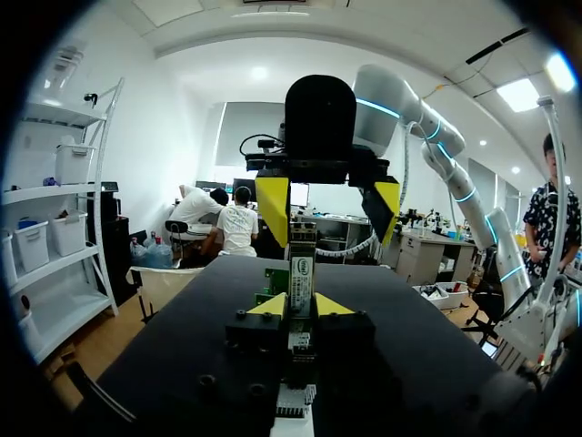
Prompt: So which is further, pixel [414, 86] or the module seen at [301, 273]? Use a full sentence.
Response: Depth comparison of pixel [414, 86] and the module seen at [301, 273]: the farther is pixel [414, 86].

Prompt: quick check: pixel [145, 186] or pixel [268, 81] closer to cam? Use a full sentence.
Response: In the depth comparison of pixel [145, 186] and pixel [268, 81], the closer one is pixel [145, 186].

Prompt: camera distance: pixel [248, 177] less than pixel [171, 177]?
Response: No

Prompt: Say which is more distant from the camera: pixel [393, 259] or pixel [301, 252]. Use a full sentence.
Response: Looking at pixel [393, 259] and pixel [301, 252], the one further back is pixel [393, 259].

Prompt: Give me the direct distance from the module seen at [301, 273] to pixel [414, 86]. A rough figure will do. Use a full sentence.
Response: The distance separating the module seen at [301, 273] and pixel [414, 86] is roughly 2.7 metres.

